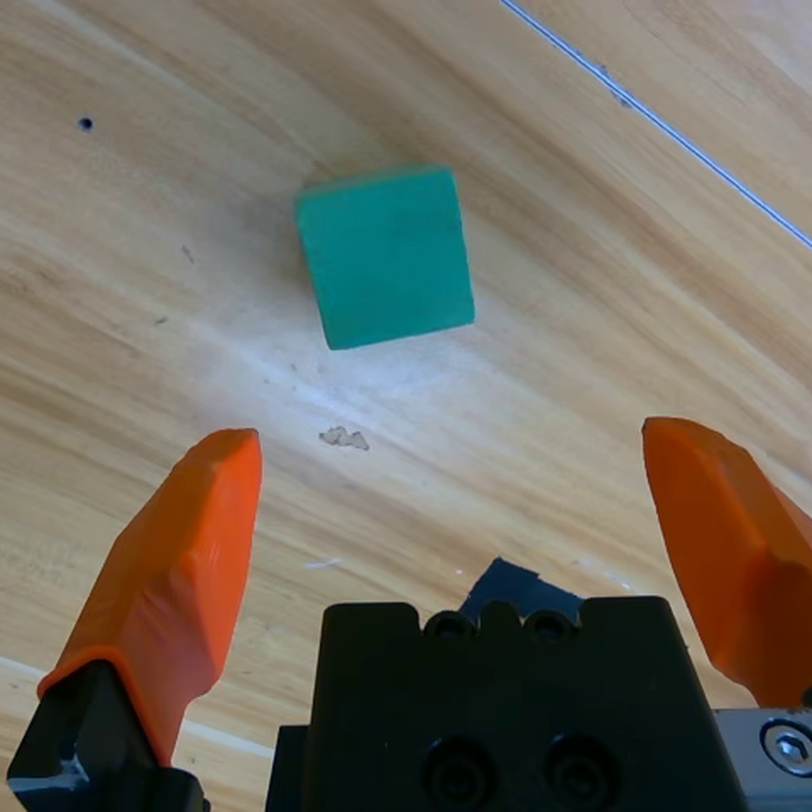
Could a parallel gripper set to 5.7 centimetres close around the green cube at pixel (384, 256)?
yes

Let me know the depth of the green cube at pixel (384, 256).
Approximately 167 millimetres.

